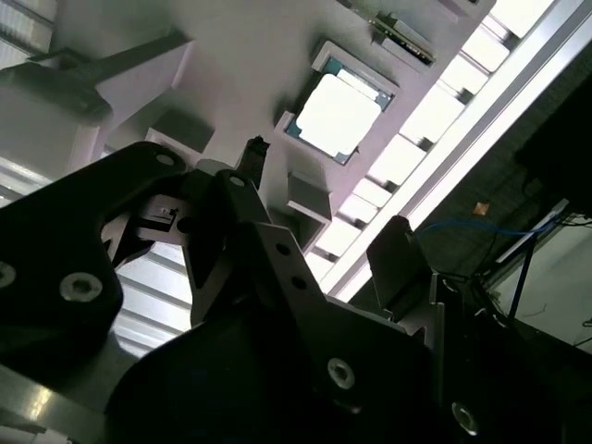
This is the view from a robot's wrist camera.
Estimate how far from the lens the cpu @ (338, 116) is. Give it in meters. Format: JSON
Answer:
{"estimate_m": 0.228}
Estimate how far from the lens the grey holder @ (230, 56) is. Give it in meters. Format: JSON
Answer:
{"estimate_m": 0.225}
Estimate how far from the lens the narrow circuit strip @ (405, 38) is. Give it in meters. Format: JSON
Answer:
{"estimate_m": 0.194}
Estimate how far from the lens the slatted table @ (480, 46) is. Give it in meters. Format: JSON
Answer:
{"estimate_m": 0.227}
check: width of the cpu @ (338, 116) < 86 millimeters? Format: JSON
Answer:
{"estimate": true}
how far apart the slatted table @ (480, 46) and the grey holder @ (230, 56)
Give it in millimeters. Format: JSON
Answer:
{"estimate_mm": 156}
